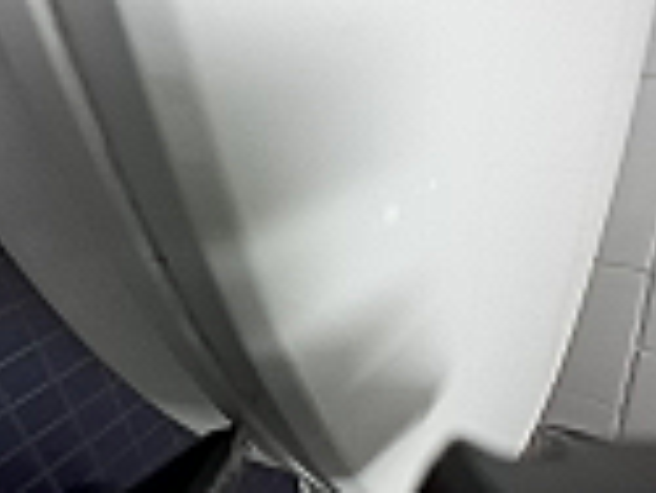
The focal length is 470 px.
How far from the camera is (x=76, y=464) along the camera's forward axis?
561 mm

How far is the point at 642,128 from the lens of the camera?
0.390m

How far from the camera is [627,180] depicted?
1.349 feet

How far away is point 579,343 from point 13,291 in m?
0.594

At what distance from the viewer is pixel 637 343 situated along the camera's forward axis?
1.505 feet

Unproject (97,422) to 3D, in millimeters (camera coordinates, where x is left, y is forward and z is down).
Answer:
(294, 576, 224)

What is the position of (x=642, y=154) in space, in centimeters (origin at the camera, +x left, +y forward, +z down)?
(-25.3, 39.7, -7.4)

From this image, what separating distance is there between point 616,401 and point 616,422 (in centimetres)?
2.6

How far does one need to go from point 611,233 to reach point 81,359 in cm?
58.0

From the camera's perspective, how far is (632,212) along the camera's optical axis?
418mm

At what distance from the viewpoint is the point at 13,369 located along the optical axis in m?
0.488

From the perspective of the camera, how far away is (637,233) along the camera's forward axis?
42.1 centimetres

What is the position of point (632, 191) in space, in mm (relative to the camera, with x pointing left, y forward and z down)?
(-254, 412, -46)

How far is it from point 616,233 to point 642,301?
0.068m

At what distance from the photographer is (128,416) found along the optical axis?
0.612 metres

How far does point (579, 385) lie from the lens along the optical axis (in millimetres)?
511
